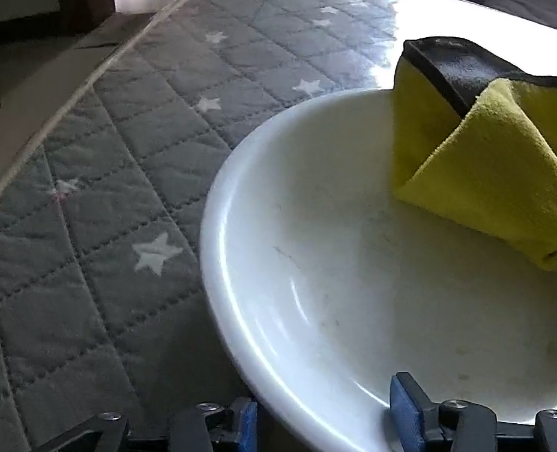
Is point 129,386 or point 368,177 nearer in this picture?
point 129,386

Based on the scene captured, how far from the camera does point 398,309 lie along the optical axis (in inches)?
7.45

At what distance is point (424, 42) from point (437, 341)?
0.581 ft

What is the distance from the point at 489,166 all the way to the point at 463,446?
0.497ft

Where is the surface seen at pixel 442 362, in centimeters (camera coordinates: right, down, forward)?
(6.8, 5.6, 17.1)

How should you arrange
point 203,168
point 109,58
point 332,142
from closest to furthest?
point 332,142, point 203,168, point 109,58

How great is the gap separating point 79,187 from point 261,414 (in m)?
0.173

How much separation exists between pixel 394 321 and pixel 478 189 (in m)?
0.075

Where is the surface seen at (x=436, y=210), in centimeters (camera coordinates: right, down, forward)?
(7.9, -0.9, 21.5)

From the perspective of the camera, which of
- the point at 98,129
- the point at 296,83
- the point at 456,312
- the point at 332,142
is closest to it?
the point at 456,312

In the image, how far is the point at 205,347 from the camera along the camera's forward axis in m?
0.181

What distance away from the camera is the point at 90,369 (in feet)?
0.567

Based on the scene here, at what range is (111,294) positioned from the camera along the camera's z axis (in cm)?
19.9

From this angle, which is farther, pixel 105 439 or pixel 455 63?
pixel 455 63

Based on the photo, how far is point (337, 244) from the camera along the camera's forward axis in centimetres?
21.1

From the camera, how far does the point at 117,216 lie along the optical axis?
23.4 centimetres

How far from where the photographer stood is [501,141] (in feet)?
0.623

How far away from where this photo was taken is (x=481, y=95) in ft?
0.677

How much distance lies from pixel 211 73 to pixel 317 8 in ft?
0.627

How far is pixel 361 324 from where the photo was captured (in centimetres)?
18.3

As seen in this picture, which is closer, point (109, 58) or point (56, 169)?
point (56, 169)

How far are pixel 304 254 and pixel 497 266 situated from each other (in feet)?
0.321

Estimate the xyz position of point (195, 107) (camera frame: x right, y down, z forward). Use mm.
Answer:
(-59, -84, 306)
